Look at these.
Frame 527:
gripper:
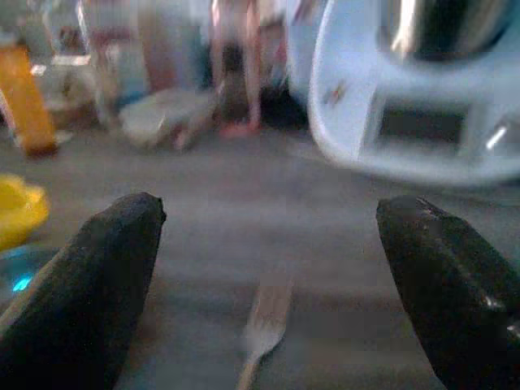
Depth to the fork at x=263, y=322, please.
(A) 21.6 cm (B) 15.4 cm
(A)
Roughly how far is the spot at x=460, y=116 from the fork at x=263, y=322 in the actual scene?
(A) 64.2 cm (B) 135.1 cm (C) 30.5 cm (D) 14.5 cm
(C)
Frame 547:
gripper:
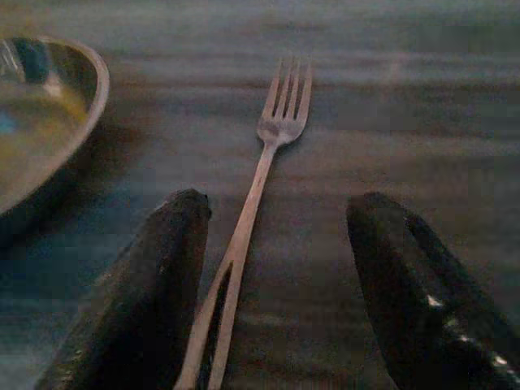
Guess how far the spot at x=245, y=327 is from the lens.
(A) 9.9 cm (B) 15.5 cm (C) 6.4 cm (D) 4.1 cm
(A)
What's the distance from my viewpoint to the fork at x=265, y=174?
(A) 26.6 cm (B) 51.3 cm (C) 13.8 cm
(C)
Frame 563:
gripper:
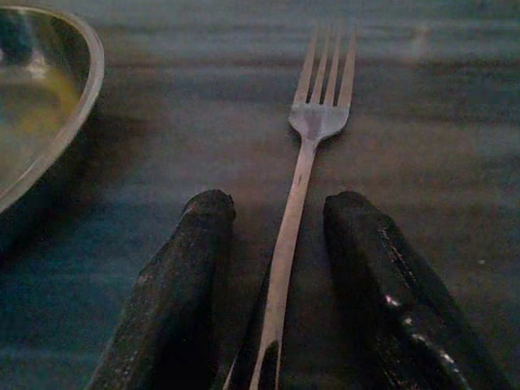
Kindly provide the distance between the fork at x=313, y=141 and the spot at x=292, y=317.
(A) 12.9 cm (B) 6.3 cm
(B)
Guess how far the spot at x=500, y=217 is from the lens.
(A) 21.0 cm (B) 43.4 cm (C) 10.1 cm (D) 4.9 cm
(C)
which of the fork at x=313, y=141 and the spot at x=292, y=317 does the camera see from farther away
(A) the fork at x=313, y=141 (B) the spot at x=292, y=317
(A)
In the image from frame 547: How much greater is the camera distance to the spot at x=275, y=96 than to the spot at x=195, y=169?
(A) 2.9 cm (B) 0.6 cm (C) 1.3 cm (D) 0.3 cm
(A)
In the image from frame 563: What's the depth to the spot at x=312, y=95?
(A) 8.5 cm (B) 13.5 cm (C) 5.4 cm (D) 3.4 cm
(B)
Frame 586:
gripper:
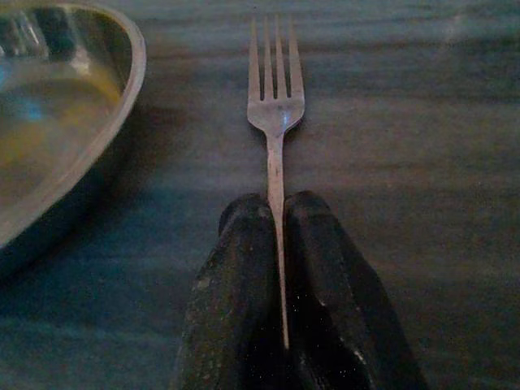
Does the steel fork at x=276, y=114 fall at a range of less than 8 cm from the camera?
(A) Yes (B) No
(B)
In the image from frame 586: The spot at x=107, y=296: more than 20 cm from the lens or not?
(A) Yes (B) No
(B)
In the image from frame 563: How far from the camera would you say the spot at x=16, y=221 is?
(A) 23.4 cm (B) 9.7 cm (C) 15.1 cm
(B)
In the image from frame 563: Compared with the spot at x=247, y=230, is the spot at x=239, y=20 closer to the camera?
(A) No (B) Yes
(A)
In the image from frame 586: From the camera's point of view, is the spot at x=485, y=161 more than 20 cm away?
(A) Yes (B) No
(B)
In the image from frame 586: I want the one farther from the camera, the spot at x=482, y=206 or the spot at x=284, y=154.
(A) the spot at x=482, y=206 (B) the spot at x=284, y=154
(B)
